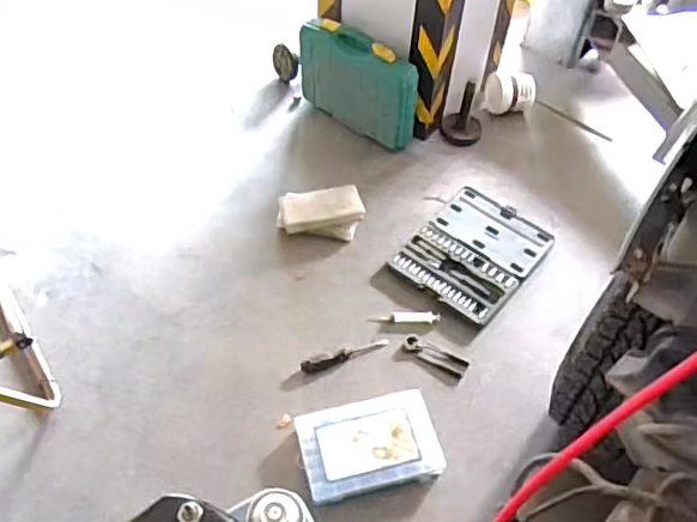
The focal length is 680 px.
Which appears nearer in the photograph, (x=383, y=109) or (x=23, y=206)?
(x=23, y=206)

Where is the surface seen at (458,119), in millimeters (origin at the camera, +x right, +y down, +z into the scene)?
(344, -446, 2126)

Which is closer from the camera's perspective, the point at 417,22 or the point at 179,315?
the point at 179,315

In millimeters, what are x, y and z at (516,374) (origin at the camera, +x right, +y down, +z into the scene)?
(396, 266, 1592)

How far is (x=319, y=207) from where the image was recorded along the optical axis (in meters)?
1.807

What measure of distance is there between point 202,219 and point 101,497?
805mm

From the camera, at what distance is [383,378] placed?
1577 millimetres

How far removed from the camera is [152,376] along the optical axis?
1549mm

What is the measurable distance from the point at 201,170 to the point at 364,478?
1.113m

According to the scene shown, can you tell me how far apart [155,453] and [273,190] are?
800mm

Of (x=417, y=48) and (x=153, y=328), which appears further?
(x=417, y=48)

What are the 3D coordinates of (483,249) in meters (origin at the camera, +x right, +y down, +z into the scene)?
(0.357, -0.030, 1.791)

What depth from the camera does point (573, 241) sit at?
74.13 inches

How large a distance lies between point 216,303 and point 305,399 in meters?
0.347

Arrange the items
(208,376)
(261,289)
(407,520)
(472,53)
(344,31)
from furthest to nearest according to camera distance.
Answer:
(472,53)
(344,31)
(261,289)
(208,376)
(407,520)

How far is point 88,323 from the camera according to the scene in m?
1.632

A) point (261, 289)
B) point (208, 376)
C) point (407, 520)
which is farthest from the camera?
point (261, 289)

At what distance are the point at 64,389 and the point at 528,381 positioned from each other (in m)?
1.062

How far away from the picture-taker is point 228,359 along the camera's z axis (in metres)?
1.594

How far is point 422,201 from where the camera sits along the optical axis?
6.252 feet

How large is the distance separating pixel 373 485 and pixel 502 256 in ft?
2.334

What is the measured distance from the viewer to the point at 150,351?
157.9 cm

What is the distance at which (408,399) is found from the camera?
1.475m
